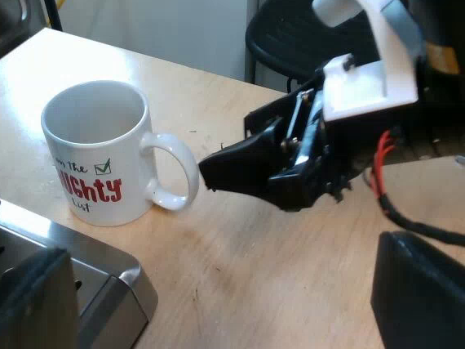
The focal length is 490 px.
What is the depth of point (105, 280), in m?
0.311
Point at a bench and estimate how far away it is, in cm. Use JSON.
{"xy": [269, 267], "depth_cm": 38.5}
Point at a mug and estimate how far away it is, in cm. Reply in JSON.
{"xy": [97, 153], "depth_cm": 35.1}
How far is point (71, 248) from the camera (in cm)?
33.2
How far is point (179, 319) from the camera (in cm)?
35.5
